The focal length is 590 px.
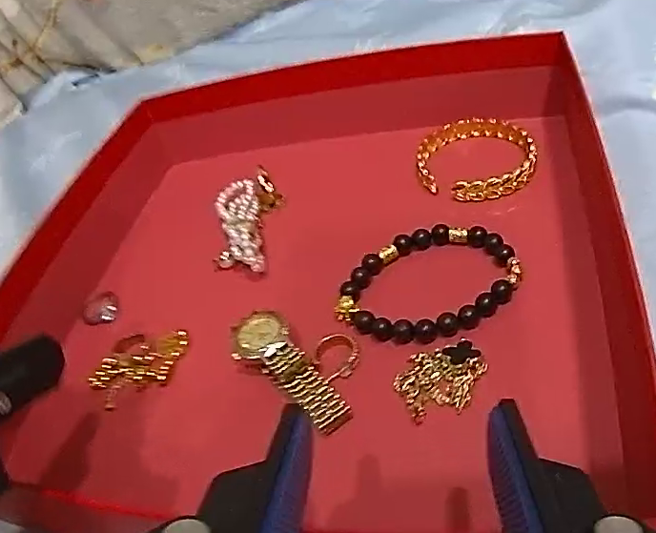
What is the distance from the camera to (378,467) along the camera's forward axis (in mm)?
178

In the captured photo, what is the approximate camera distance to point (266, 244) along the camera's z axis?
0.274 meters

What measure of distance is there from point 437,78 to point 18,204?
11.67 inches

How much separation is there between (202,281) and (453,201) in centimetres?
11.9

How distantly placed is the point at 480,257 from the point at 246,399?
0.347 ft

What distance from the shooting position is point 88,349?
25.6 cm

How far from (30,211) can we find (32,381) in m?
0.249

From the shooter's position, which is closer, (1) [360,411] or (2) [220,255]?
(1) [360,411]

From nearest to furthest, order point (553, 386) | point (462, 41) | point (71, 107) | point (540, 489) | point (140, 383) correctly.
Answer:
point (540, 489), point (553, 386), point (140, 383), point (462, 41), point (71, 107)

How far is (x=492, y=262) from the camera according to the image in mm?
225

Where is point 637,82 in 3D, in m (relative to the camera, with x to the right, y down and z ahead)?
(0.157, -0.097, 0.264)

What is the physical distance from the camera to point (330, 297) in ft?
0.778

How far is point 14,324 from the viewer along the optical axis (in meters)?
0.235

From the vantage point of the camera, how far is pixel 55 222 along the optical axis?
0.871 feet

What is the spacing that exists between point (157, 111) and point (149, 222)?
71 millimetres

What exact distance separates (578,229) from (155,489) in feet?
0.628

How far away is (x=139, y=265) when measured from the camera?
29.2cm

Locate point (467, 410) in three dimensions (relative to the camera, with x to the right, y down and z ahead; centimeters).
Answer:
(4.4, 4.6, 18.2)

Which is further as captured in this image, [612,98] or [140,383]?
[612,98]

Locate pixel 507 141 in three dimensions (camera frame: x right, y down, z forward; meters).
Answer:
(0.088, -0.063, 0.279)

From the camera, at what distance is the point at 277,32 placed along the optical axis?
0.434 m

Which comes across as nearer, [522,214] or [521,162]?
[522,214]

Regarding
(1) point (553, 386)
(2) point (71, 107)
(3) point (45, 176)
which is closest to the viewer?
(1) point (553, 386)
